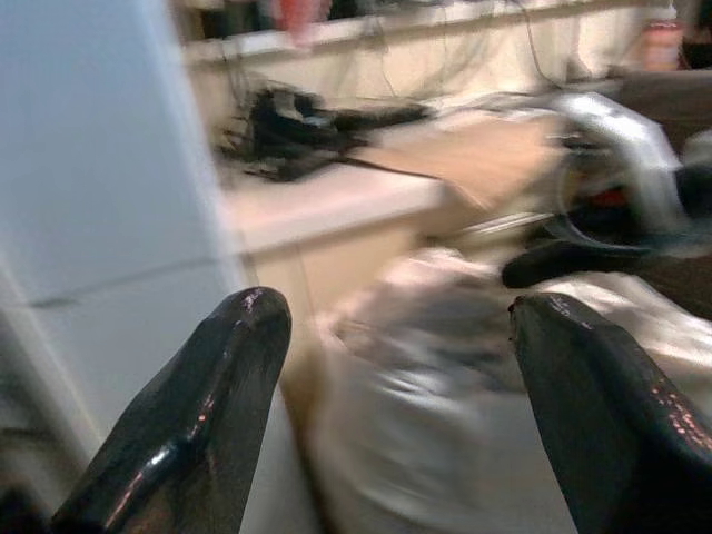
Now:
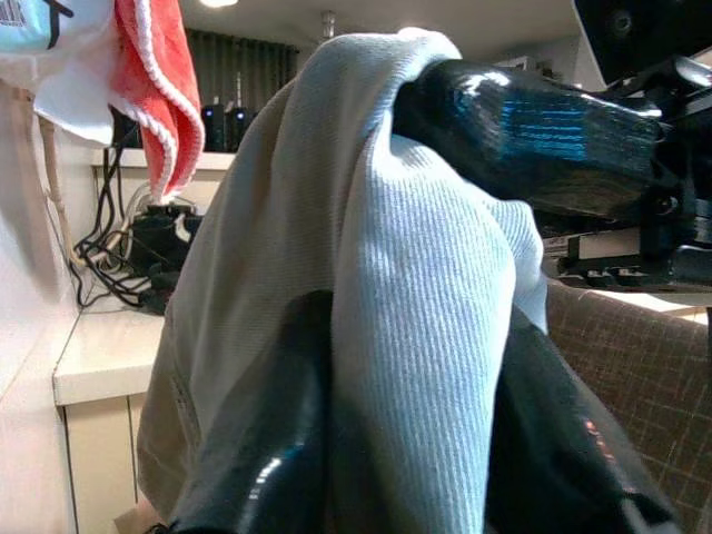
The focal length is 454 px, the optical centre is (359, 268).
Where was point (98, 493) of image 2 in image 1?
hidden
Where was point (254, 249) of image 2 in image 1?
out of view
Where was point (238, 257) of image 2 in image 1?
out of view
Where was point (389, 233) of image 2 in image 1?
out of view
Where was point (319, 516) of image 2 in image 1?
on the gripper
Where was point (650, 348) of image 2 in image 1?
out of view
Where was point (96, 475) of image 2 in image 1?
hidden
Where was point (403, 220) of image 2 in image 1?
out of view
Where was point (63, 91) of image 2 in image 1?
out of view
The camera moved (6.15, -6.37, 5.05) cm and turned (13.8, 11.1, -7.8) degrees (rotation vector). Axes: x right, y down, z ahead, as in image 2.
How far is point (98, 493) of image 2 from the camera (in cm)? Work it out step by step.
Match in image 1: hidden, so can't triangulate
Depth ≈ 52.3 cm
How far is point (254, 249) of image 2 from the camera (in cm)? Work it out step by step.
Match in image 1: out of view, so can't triangulate
Depth ≈ 11.8 cm
